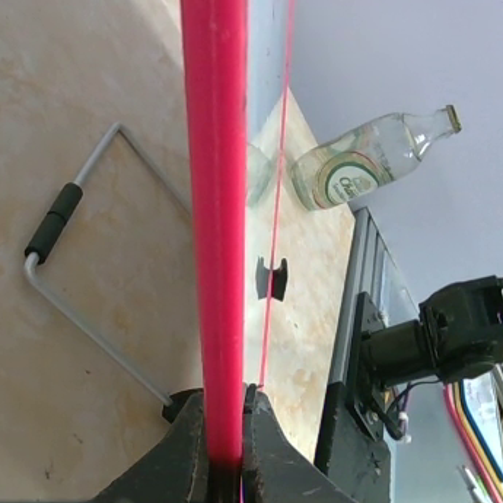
the bottle at 385,149 physical width: 2.5 inches
the bottle at 385,149 overall length: 6.7 inches
